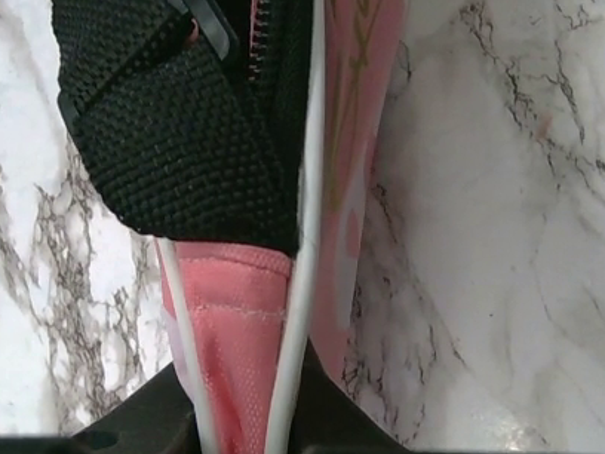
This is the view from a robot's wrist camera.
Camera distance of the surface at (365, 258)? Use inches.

11.9 in

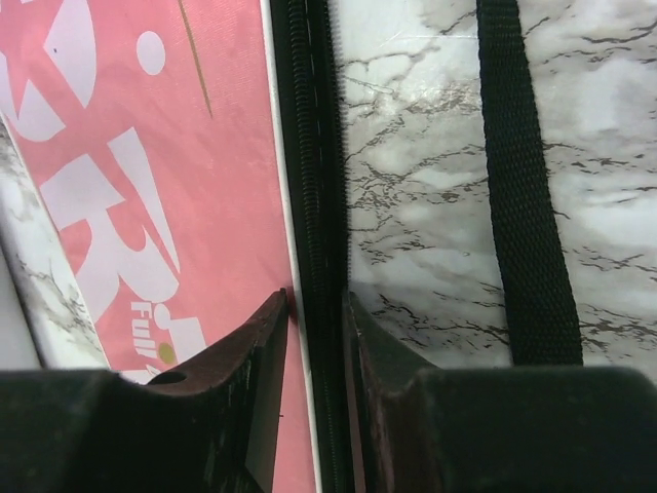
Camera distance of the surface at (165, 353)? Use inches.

8.6 in

